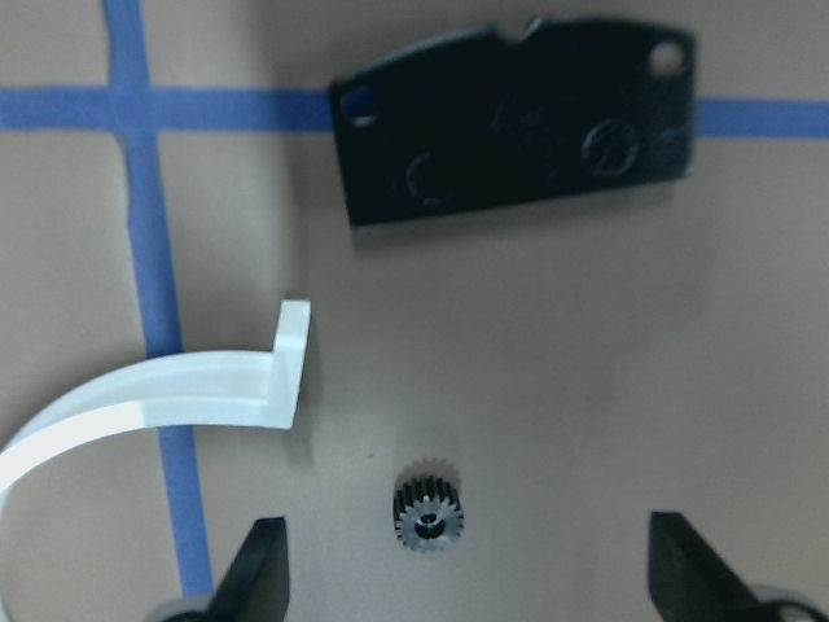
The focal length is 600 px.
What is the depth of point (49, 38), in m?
0.14
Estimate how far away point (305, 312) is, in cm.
15.5
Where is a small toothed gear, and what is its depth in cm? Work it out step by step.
Pixel: (428, 506)
Opposite edges: (428, 476), (428, 551)
Span in the image = 551 - 476 = 75 px
Real span ≈ 2.2 cm
Depth = focal length × real span / span in the image = 600 × 2.2 / 75 = 17.6 cm
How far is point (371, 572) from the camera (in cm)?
19.9
